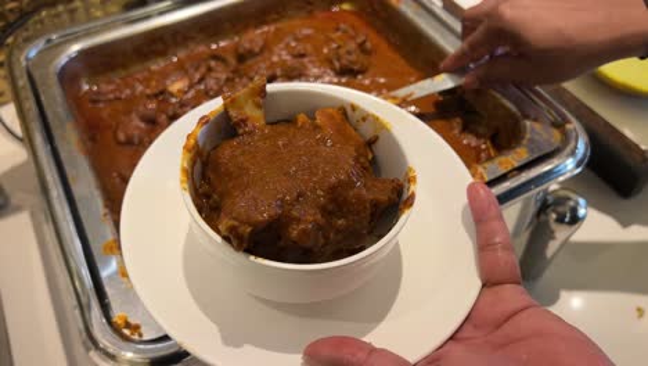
> What's the distance between the steel handle seen at (551,230) and the piece of meat seen at (295,190)?
A. 20.6 inches
B. 9.5 inches
B
> How wide should I open the fingers to get around the white bowl?
A. 1.5 inches
B. 2.5 inches
C. 4.1 inches
D. 0.9 inches
C
> the depth at the piece of meat seen at (295,190)?
A. 56.0 inches
B. 13.9 inches
C. 27.9 inches
B
> How long is the piece of meat seen at (295,190) from one end to the other?
A. 3.5 inches
B. 7.1 inches
A
> Guess how far the white bowl is from the lens.
A. 26.0 inches
B. 13.6 inches
C. 7.1 inches
B
